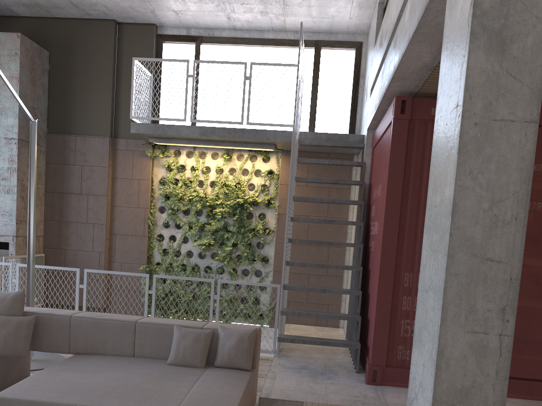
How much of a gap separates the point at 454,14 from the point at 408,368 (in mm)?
3722

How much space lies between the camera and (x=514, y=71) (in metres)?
2.20

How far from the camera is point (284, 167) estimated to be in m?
8.33

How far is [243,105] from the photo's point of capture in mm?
7623

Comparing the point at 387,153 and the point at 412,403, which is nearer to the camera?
the point at 412,403

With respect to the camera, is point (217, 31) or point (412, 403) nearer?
point (412, 403)

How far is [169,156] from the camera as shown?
8653 mm

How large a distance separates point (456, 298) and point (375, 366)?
317 cm

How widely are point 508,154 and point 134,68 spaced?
6762 millimetres

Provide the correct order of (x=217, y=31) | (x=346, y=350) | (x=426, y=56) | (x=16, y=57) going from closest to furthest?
(x=426, y=56), (x=346, y=350), (x=16, y=57), (x=217, y=31)

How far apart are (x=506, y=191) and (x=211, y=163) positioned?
684cm

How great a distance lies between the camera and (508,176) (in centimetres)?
217

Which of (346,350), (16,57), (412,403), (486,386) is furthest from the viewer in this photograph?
(16,57)

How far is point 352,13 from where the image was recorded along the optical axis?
7.85 metres

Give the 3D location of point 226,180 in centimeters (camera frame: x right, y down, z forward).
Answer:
(-79, -38, 858)

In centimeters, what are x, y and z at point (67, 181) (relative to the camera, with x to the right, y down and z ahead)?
(-361, -37, 860)

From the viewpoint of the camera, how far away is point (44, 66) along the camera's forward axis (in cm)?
865

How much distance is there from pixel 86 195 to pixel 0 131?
1.61 metres

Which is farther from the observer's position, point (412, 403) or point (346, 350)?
point (346, 350)

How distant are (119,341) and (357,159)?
5.31 m

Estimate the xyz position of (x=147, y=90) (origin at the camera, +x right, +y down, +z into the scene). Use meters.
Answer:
(-2.10, -1.89, 8.48)

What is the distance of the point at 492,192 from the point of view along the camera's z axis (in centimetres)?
217

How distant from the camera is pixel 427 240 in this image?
2.57 metres
